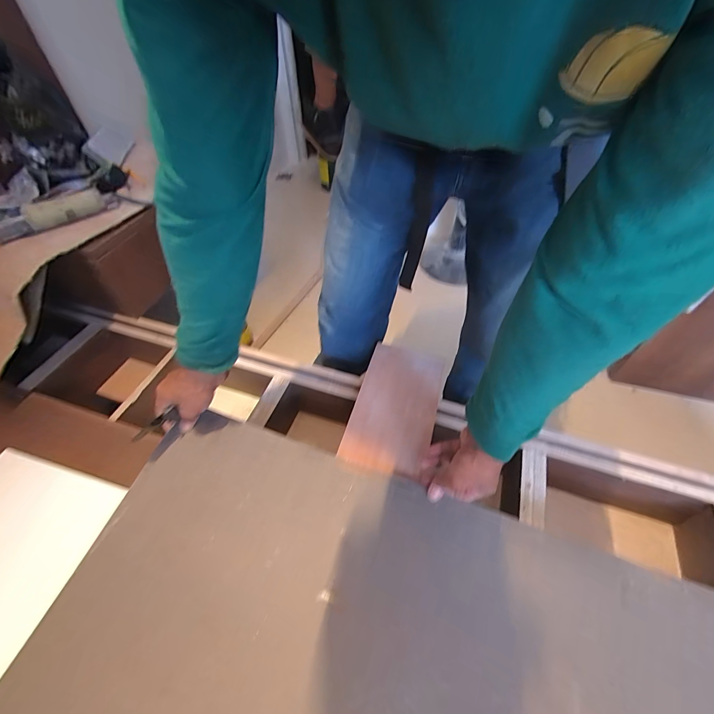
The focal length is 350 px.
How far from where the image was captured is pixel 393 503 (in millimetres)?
524

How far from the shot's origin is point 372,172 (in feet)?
1.504

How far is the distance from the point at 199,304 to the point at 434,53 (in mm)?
333

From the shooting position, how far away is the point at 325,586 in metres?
0.466

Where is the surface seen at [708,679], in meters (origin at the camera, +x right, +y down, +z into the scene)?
(0.397, 0.363, 0.395)

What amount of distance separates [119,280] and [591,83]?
86.2cm

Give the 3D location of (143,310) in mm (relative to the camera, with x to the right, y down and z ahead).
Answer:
(-515, -113, 840)

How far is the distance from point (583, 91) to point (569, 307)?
0.143 meters

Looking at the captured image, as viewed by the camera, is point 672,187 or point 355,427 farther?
point 355,427

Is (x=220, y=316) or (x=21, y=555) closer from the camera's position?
(x=220, y=316)

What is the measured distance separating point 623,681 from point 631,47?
0.593 meters

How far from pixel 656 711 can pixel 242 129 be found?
71.6 cm

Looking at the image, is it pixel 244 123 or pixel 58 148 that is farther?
pixel 58 148

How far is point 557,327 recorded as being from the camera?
29.1 centimetres

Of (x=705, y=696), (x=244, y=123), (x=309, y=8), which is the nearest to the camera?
(x=309, y=8)

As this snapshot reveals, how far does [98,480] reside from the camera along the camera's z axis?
0.692 m

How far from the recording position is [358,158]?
472 millimetres

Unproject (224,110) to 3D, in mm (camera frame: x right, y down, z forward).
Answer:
(-100, -186, 262)

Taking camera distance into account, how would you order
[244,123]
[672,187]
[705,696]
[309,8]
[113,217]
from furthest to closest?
[113,217], [705,696], [244,123], [309,8], [672,187]

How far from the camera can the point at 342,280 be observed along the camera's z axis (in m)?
0.590

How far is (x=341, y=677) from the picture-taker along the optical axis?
0.413 meters

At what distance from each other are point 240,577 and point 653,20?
2.044ft

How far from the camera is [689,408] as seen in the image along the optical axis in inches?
42.69
